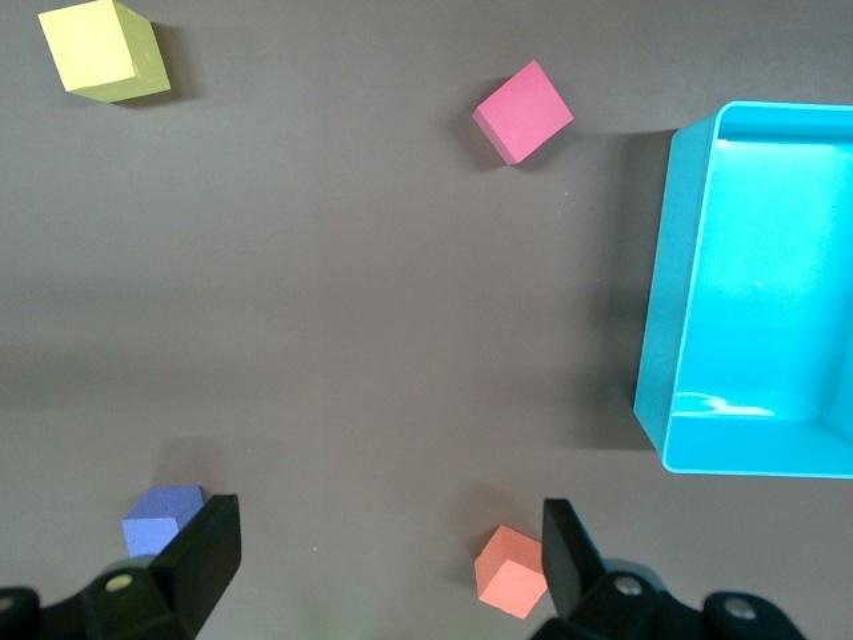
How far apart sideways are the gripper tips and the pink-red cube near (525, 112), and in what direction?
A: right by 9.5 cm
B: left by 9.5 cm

A

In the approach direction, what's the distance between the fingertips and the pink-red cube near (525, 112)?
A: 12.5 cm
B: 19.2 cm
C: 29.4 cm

C

